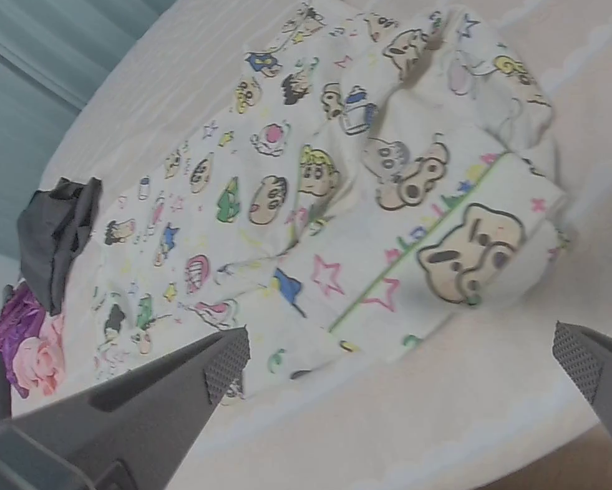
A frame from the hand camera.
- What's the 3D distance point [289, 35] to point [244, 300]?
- approximately 12.8 inches
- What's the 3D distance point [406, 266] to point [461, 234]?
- approximately 1.3 inches
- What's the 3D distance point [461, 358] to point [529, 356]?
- approximately 1.5 inches
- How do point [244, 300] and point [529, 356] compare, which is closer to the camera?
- point [529, 356]
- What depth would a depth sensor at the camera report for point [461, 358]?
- approximately 6.6 inches
